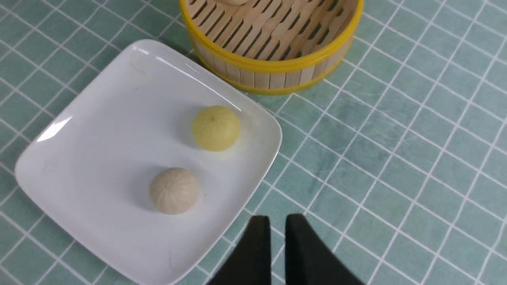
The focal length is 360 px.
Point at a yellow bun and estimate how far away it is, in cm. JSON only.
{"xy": [215, 127], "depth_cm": 40.0}
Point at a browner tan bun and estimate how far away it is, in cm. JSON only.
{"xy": [174, 190], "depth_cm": 37.7}
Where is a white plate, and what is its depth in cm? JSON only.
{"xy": [99, 138], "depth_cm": 44.7}
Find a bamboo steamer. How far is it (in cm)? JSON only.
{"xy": [269, 65], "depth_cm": 40.8}
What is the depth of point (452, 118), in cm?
45.3
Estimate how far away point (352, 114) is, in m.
0.46
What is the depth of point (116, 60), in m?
0.47
